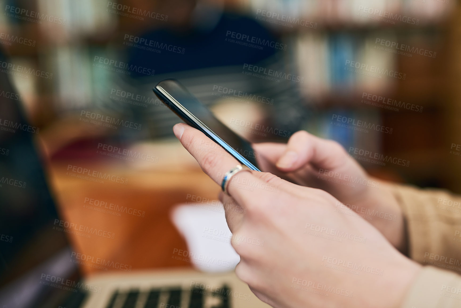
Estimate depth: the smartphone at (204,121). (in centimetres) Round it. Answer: Approximately 31 cm.
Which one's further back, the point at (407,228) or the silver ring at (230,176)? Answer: The point at (407,228) is more distant.
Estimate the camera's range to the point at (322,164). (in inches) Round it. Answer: It's about 17 in away.
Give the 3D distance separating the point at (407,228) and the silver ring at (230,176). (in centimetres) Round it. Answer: I'd say 25 cm.
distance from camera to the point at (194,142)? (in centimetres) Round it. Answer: The point at (194,142) sits about 30 cm away.
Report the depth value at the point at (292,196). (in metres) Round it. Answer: That's 0.27 m.
